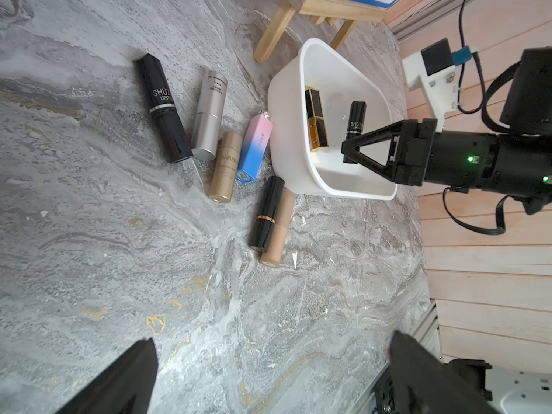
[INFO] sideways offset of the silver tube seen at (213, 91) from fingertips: Left by 5.2 centimeters.
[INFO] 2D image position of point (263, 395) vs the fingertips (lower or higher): Lower.
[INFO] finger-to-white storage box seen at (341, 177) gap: 33.2 centimeters.
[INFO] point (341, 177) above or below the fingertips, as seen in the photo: Above.
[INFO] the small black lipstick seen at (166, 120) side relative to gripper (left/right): Left.
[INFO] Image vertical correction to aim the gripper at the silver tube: Up.
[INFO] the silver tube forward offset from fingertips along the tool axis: 17.8 centimeters.
